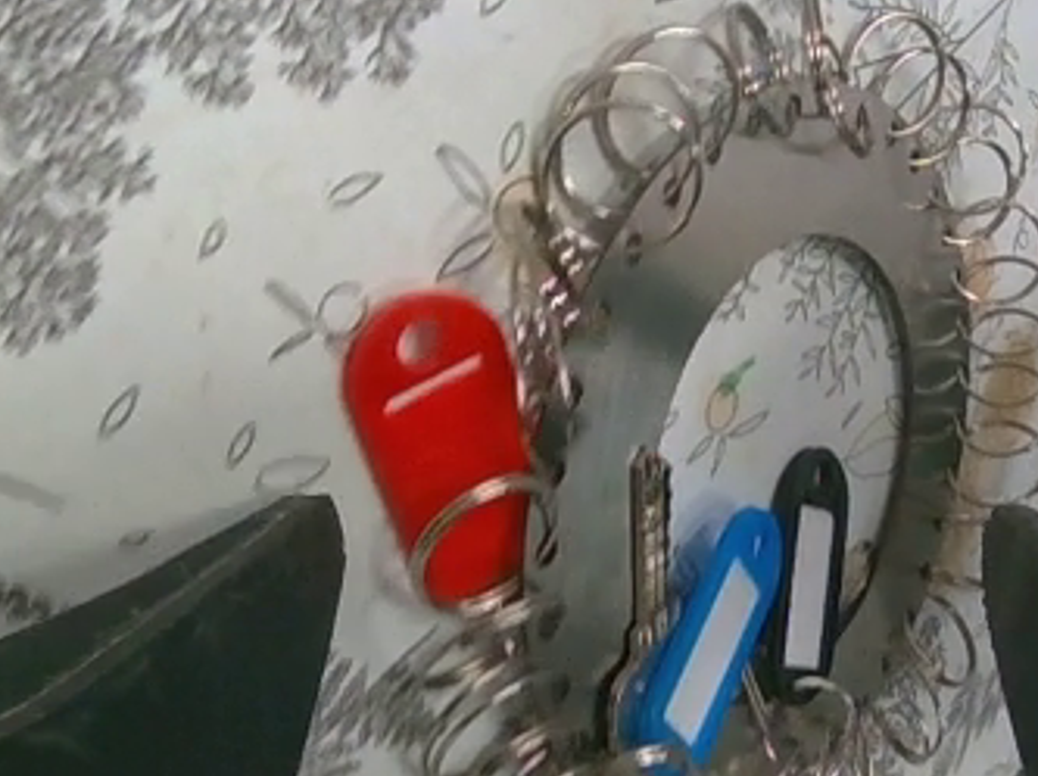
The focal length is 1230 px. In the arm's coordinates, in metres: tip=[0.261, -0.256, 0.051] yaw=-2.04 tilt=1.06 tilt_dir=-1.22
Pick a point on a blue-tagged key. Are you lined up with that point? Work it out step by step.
Blue-tagged key: pixel (687, 687)
Going straight down, the gripper lands at: (510, 479)
Gap right in the image ≈ 0.035 m
Gap up in the image ≈ -0.042 m
Image right, in the arm's axes = (cos(yaw), sin(yaw)) = (cos(-2.04), sin(-2.04)) = (-0.452, -0.892)
Image up, in the arm's axes = (-sin(yaw), cos(yaw)) = (0.892, -0.452)
Move = gap right × image right + gap up × image up = 0.035 × (-0.452, -0.892) + (-0.042) × (0.892, -0.452) = (-0.053, -0.012) m
Target = tip + move = (0.261, -0.256) + (-0.053, -0.012) = (0.208, -0.268) m
Length of the move = √((-0.053)² + (-0.012)²) = 0.054 m
Lined up (within 0.02 m)? 0.054 ≥ 0.02, so no
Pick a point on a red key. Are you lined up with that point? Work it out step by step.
Red key: pixel (431, 381)
Going straight down, the gripper lands at: (510, 479)
Gap right in the image ≈ -0.009 m
Gap up in the image ≈ 0.014 m
Image right, in the arm's axes = (cos(yaw), sin(yaw)) = (cos(-2.04), sin(-2.04)) = (-0.452, -0.892)
Image up, in the arm's axes = (-sin(yaw), cos(yaw)) = (0.892, -0.452)
Move = gap right × image right + gap up × image up = -0.009 × (-0.452, -0.892) + 0.014 × (0.892, -0.452) = (0.017, 0.002) m
Target = tip + move = (0.261, -0.256) + (0.017, 0.002) = (0.278, -0.254) m
Length of the move = √(0.017² + 0.002²) = 0.017 m
Lined up (within 0.02 m)? 0.017 < 0.02, so yes
